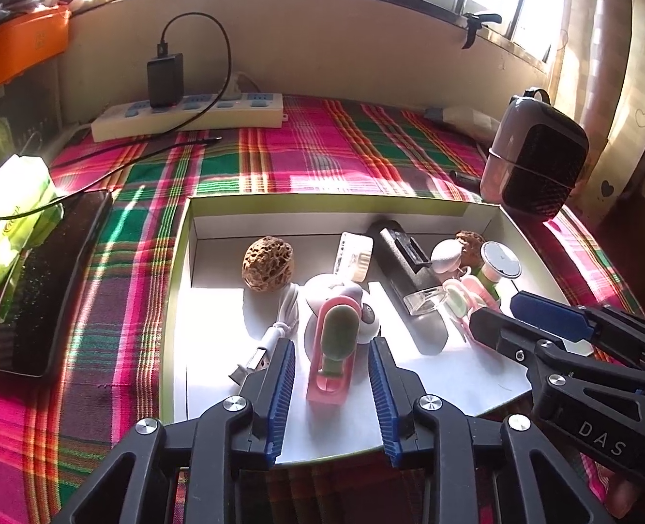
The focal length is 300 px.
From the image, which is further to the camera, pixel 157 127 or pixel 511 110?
pixel 157 127

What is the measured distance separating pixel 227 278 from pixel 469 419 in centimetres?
14.6

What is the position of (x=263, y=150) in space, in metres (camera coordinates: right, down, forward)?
(-0.059, -0.112, 0.281)

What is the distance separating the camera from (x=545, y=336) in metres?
0.102

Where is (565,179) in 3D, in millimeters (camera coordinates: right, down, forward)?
(260, -91, 233)

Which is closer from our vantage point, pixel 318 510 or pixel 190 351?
pixel 318 510

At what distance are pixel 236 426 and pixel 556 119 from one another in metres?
0.336

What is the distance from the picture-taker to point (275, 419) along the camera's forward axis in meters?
0.076

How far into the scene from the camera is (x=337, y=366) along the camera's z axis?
0.120m

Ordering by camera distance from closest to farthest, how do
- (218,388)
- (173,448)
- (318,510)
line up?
1. (173,448)
2. (318,510)
3. (218,388)

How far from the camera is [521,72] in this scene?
431mm

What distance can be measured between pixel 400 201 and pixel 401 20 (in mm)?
394

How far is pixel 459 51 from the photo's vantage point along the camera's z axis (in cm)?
40.1

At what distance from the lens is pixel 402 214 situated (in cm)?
20.8

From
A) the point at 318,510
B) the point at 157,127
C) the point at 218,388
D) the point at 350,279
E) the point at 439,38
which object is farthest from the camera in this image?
the point at 439,38

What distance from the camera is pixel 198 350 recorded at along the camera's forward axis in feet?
0.451

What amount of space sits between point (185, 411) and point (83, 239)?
142 mm

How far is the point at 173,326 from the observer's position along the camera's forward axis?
0.393 feet

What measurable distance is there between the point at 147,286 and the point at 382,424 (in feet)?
0.502

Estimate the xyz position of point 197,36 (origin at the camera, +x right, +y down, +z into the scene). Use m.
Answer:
(-0.188, -0.336, 0.321)

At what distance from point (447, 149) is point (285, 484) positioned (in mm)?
435

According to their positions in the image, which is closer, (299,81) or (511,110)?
(511,110)

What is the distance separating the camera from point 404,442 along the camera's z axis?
0.217ft
